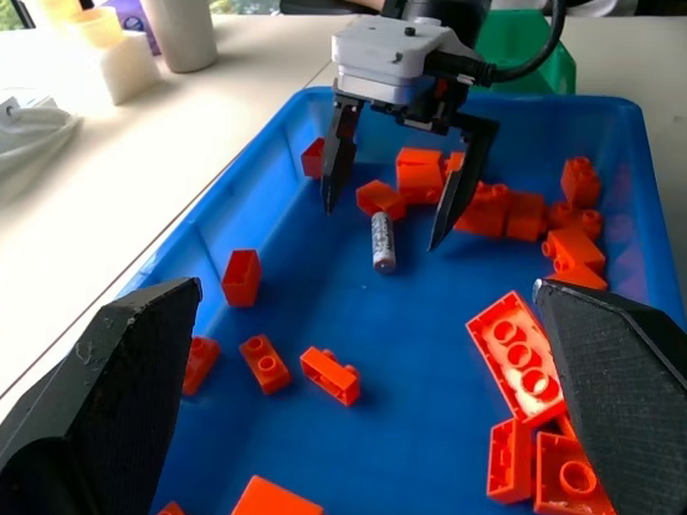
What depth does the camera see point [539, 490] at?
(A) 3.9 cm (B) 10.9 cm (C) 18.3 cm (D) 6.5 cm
(C)
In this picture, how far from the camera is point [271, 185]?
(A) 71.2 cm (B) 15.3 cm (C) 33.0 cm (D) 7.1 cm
(C)
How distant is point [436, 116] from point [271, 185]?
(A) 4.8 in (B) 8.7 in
(A)
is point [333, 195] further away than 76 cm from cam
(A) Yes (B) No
(B)
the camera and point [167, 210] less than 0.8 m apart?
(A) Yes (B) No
(A)
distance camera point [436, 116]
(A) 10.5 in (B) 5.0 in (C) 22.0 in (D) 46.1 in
(A)
